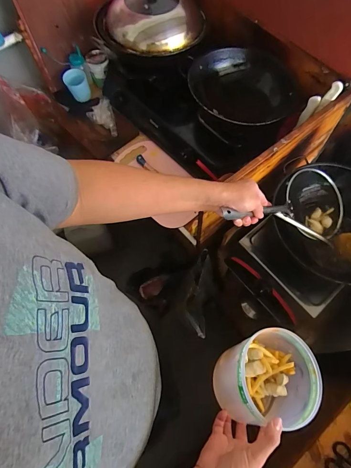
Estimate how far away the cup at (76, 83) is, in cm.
102.5
